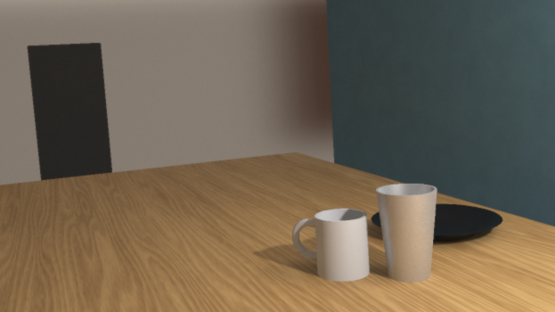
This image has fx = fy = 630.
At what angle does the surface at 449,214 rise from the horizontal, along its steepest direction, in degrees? 23
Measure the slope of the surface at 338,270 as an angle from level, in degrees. 90
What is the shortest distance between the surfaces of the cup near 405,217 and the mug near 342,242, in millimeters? 16
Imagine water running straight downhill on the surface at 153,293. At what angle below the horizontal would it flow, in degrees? 0
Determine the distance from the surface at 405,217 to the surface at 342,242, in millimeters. 83
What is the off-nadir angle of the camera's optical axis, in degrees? 82
